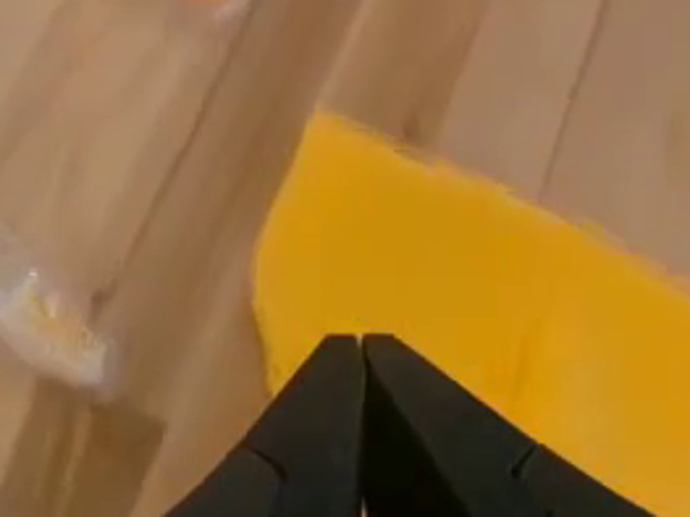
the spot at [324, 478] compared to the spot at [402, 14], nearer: the spot at [324, 478]
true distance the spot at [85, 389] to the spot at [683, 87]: 0.259 meters
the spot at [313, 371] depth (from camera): 0.093 meters
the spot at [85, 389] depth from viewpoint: 0.240 meters
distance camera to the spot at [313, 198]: 0.274 meters
